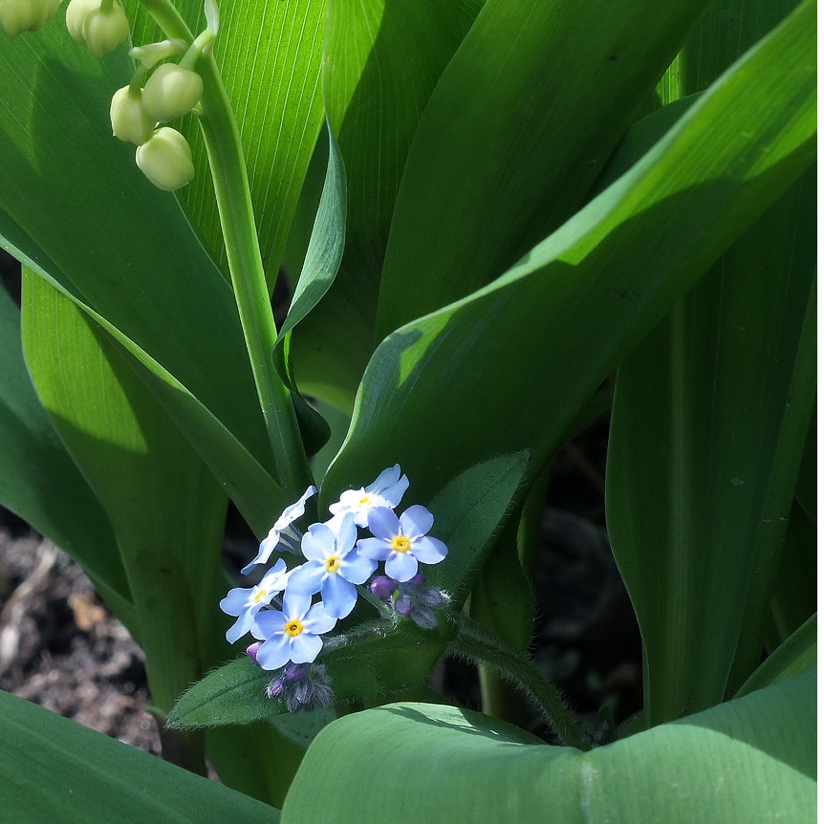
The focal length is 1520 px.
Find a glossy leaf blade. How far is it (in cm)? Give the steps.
Position in the image: (589, 284)
Opposite edges: (326, 498), (814, 64)
Span in the image = √((814 - 326)² + (498 - 64)²) = 653 px
Physical span ≈ 7.1 cm
Distance from the camera = focal length × physical span / span in the image = 1520 × 7.1 / 653 = 16.5 cm
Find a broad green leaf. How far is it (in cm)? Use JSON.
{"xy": [722, 390], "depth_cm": 20.2}
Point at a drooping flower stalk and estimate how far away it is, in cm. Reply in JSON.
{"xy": [131, 101], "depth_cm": 16.3}
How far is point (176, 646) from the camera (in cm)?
23.1
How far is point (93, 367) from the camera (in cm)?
21.9
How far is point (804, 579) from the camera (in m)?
0.23
